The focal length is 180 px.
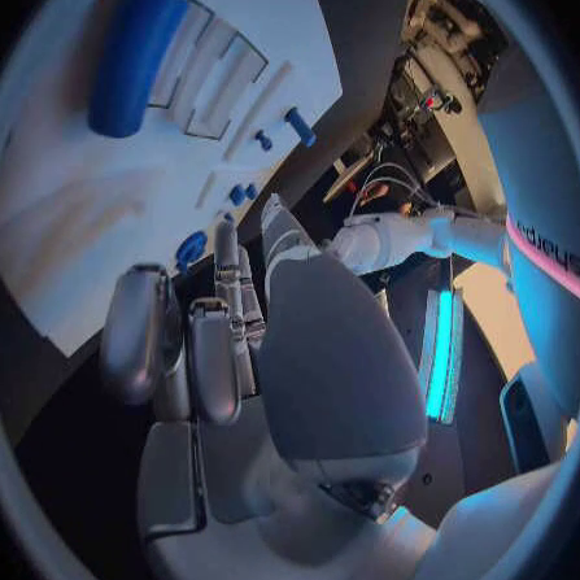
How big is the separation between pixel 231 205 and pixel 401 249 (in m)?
0.40

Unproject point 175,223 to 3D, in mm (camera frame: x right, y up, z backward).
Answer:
(-153, 71, -197)

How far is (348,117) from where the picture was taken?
326mm

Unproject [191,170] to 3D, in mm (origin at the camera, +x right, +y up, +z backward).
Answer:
(-103, 101, -149)

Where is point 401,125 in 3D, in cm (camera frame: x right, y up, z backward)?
(41.8, 49.1, -46.0)

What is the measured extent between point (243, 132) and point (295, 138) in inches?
5.18

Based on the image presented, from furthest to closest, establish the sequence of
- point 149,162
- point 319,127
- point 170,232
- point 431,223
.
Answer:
point 431,223, point 319,127, point 170,232, point 149,162

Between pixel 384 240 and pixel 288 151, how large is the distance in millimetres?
263

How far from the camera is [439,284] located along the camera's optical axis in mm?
507

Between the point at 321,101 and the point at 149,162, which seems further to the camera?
the point at 321,101

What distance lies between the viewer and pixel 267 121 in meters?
0.17

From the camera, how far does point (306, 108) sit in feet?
0.65

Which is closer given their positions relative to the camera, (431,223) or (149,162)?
(149,162)

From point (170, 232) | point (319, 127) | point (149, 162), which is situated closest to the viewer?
point (149, 162)

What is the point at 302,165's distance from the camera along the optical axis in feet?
1.35

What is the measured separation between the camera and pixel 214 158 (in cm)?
16.3

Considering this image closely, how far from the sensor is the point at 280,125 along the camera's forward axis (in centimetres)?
19.2

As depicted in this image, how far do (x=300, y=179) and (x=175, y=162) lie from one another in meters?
0.43

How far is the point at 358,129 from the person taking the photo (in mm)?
453

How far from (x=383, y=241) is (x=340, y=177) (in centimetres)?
139.9

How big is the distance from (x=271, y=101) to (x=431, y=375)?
67.5 cm

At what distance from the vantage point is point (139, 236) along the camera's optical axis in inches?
5.83

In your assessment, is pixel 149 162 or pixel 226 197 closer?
pixel 149 162
